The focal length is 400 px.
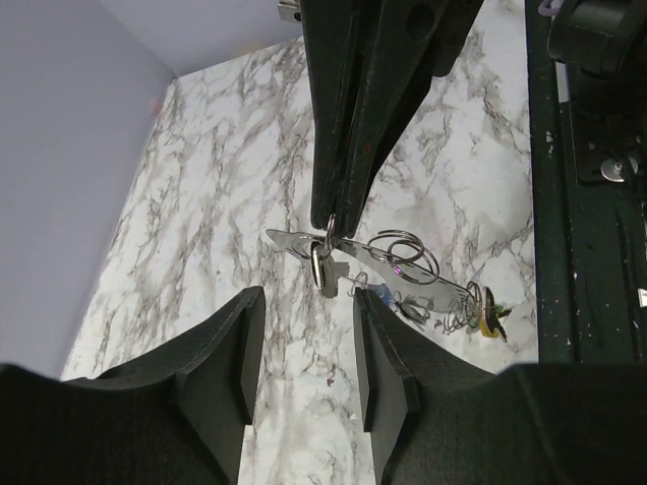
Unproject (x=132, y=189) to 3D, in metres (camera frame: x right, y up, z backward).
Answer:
(-0.376, 0.104, -0.786)

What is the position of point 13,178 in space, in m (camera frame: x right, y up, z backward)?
(-0.486, 0.101, -0.624)

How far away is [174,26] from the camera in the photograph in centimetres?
79.1

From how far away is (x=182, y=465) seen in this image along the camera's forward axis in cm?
7.1

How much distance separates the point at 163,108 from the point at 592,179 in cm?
80.2

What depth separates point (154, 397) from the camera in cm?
5.8

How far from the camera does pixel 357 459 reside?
39.6 centimetres

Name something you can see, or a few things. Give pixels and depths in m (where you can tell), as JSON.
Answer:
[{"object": "keyring", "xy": [434, 267]}, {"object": "keys", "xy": [486, 312]}, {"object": "silver key", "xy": [324, 271], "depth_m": 0.168}]

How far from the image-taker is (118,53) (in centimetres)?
79.1

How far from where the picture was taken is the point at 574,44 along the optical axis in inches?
13.31

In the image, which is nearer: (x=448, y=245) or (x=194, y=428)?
(x=194, y=428)

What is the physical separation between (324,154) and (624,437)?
123 mm

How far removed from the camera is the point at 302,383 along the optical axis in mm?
456

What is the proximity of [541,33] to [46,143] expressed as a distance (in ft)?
2.52

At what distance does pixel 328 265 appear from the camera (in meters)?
0.17

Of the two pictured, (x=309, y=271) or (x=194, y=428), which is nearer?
(x=194, y=428)

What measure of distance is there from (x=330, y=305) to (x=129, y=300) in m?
0.37

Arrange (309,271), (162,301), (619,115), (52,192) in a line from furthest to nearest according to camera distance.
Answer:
1. (52,192)
2. (162,301)
3. (309,271)
4. (619,115)
